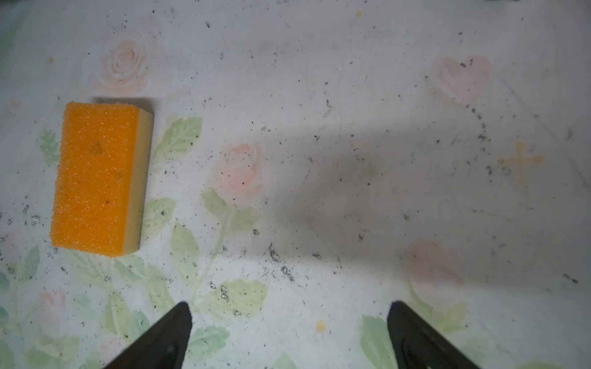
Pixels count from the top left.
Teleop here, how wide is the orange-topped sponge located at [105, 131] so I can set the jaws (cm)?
Approximately 7.3 cm
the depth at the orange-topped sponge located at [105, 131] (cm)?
Approximately 17.1 cm
